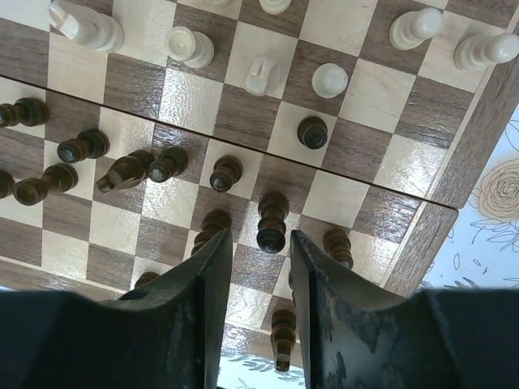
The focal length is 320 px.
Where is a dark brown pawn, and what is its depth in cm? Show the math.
Location: (91, 145)
Edge pixels: (58, 155), (107, 139)
Apparent span = √((107 − 58)² + (155 − 139)²) = 52 px
True span ≈ 2.8 cm
Distance = focal length × true span / apparent span = 320 × 2.8 / 52 = 17.2 cm
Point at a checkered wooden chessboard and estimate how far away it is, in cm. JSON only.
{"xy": [397, 121], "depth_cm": 16.4}
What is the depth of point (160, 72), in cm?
16.3
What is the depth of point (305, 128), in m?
0.152
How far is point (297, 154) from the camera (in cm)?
17.3
